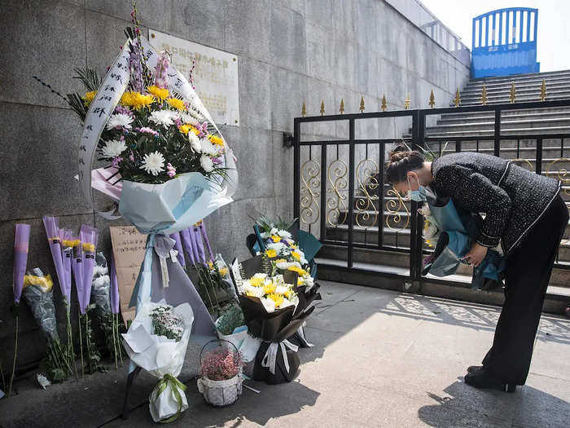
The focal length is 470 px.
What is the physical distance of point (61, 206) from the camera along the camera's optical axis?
3.69m

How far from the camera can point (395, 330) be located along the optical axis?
14.3 feet

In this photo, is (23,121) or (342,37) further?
(342,37)

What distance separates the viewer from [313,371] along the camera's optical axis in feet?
11.5

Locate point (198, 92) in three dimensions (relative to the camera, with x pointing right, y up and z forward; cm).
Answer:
(-91, 127, 494)

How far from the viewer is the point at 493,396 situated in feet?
10.2

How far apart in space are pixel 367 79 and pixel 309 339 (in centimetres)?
581

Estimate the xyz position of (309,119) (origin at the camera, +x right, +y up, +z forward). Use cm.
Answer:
(32, 124, 620)

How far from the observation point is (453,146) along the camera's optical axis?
8680 mm

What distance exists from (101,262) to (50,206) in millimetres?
588

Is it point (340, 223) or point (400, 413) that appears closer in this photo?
point (400, 413)

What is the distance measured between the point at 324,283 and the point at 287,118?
2.26 metres

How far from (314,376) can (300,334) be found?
1.81ft

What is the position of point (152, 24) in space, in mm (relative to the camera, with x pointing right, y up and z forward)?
(-1248, 1782, 4457)

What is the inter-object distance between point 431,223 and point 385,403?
4.19 ft

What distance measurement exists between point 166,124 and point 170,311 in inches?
46.0

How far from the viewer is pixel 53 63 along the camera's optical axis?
361 centimetres

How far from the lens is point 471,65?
1465cm

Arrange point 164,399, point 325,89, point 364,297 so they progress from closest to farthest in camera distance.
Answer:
point 164,399, point 364,297, point 325,89

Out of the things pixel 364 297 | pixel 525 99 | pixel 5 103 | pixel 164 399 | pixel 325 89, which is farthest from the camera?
pixel 525 99

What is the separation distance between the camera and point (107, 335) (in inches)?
147

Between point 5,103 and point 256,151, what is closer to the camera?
point 5,103

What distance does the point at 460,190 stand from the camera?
2.95 metres
